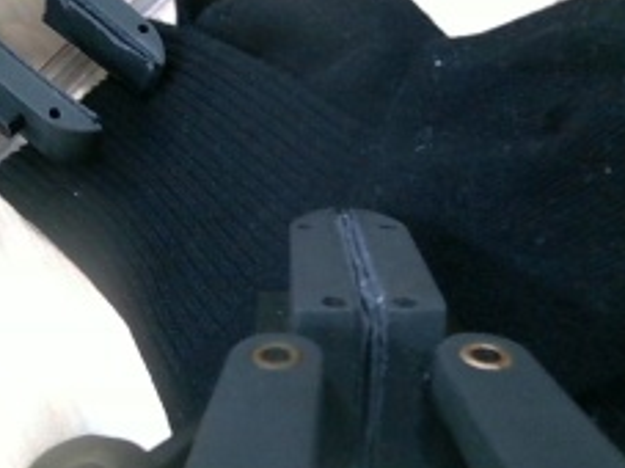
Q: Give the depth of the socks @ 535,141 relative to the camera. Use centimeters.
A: About 9.6 centimeters
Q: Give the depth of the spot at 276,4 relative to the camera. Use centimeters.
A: About 16.1 centimeters
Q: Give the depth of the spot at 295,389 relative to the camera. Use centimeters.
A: About 6.1 centimeters
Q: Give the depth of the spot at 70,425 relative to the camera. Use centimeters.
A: About 14.4 centimeters
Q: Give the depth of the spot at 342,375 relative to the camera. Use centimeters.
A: About 7.8 centimeters
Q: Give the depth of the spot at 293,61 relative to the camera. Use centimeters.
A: About 15.3 centimeters
